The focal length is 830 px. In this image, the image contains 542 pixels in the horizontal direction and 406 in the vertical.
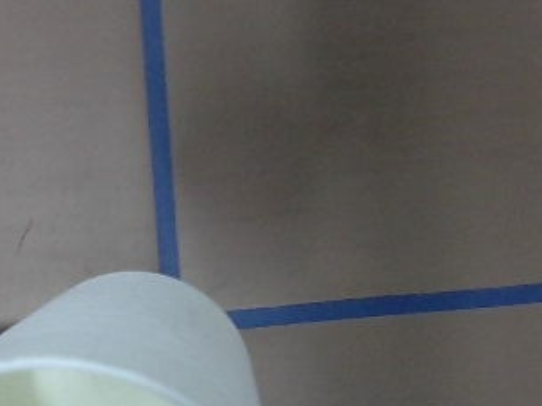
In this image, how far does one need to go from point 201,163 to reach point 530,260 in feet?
0.56

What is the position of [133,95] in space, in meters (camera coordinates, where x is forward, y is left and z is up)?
(0.395, 0.066, 0.051)

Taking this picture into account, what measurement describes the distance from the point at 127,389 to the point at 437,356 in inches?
9.65

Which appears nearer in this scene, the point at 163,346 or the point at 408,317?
the point at 163,346

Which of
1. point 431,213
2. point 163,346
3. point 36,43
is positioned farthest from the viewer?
point 431,213

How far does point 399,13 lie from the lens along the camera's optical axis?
1.321ft

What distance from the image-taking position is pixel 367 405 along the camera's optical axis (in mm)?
423

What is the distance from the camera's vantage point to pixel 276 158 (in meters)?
0.41

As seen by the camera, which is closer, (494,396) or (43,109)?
(43,109)

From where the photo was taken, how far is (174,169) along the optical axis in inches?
15.80

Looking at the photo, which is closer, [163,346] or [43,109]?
[163,346]

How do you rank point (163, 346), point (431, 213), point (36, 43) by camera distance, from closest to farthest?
1. point (163, 346)
2. point (36, 43)
3. point (431, 213)

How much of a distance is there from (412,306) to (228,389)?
10.70 inches

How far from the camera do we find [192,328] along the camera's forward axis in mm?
179

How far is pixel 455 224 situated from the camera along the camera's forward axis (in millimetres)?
417

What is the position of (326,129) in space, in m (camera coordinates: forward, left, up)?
(0.406, -0.027, 0.036)

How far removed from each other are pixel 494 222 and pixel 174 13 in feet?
0.61

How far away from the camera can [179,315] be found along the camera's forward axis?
0.18m

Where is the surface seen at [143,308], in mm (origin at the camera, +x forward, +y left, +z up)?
(177, 27, -23)

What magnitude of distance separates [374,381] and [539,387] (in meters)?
0.08

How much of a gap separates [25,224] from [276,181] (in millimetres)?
124

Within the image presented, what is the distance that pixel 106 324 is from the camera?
15.9 centimetres

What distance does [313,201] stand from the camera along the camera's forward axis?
0.41 meters
